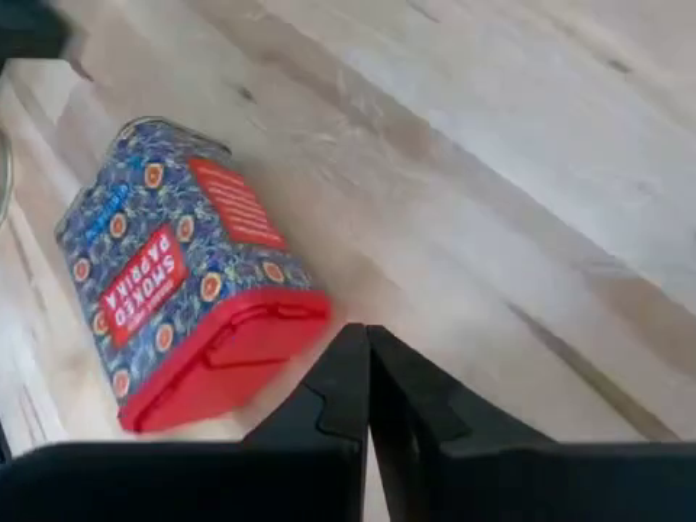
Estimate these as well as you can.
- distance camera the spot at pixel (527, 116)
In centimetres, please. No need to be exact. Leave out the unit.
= 13
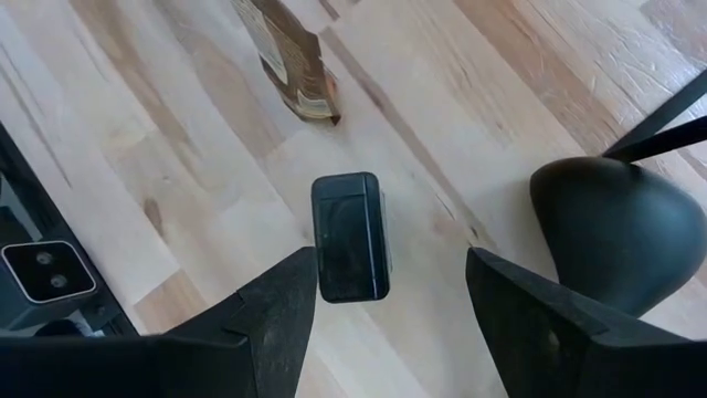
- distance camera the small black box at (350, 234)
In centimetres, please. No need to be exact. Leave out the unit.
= 16
